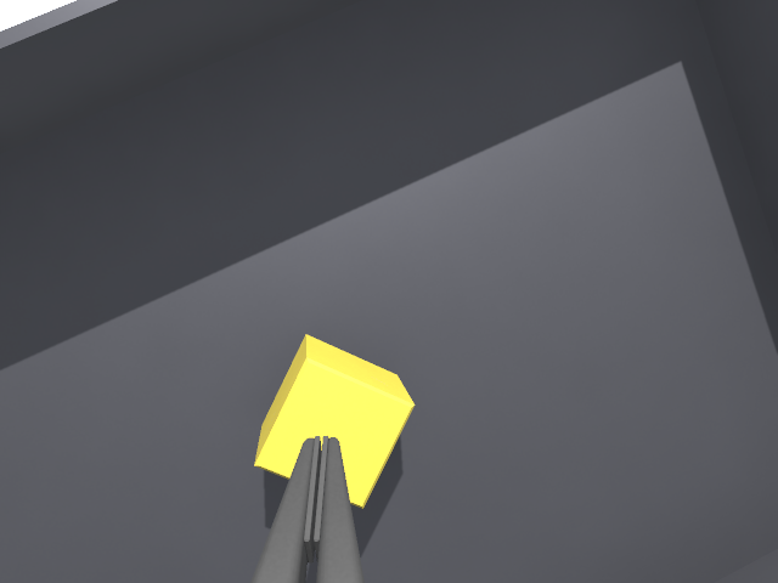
fingertip-to-bin at (411, 245) distance (cm): 6.6
pixel (128, 515) L/R of the jaws: left
gripper-closest of the block at (336, 409) and pixel (709, 391): block at (336, 409)
forward distance from the fingertips along the gripper's pointing direction to pixel (439, 209) (cm): 6.7
